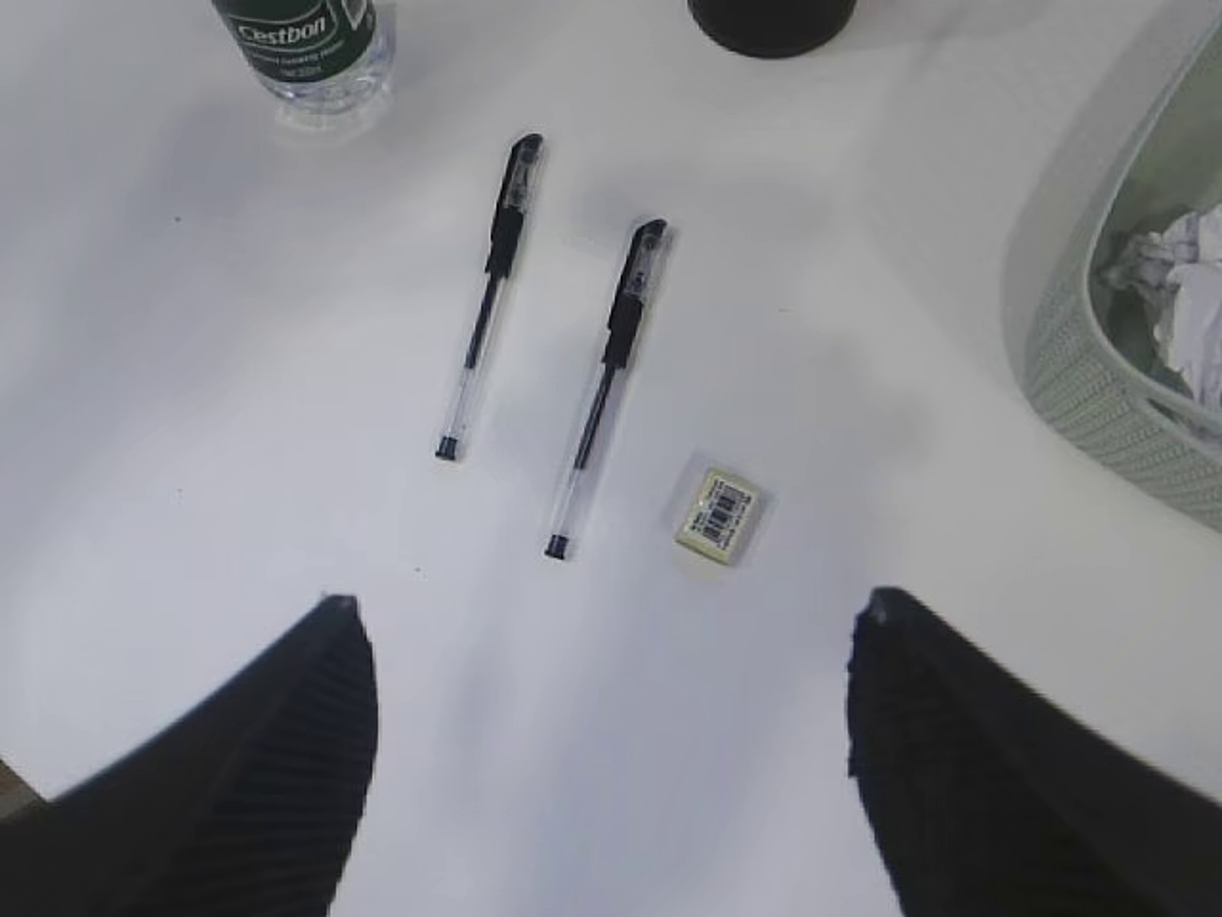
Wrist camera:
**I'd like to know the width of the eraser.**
2.8 cm

